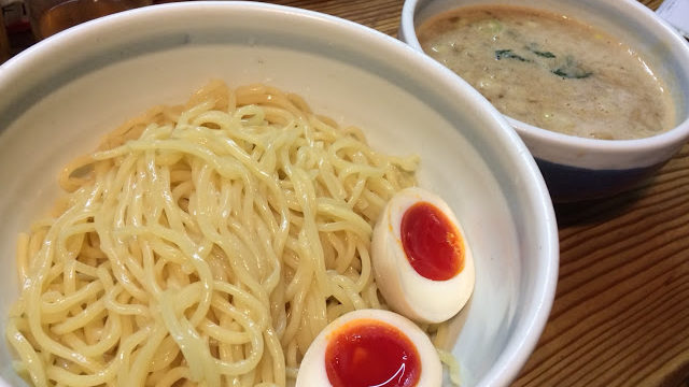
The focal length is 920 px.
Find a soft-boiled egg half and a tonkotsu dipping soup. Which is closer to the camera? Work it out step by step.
Soft-boiled egg half: pixel (422, 257), depth: about 32.9 cm
Tonkotsu dipping soup: pixel (551, 72), depth: about 43.9 cm
Comparison: 32.9 < 43.9
Answer: soft-boiled egg half
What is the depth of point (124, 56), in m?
0.34
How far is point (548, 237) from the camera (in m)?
0.30
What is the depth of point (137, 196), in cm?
33.3
